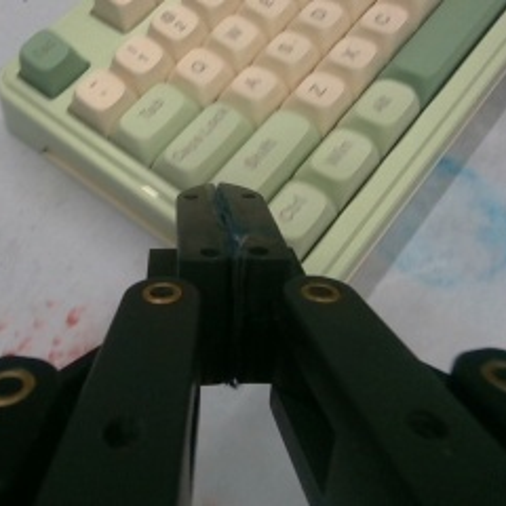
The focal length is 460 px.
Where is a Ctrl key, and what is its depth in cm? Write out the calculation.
Pixel: (53, 66)
Edge pixels: (28, 83), (67, 45)
Span in the image = √((67 − 28)² + (83 − 45)²) = 54 px
Physical span ≈ 1.9 cm
Distance = focal length × physical span / span in the image = 460 × 1.9 / 54 = 16.2 cm
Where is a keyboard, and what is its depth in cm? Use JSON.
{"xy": [298, 100], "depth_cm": 14.4}
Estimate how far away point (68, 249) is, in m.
0.17
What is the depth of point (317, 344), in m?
0.07
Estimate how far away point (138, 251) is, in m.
0.16
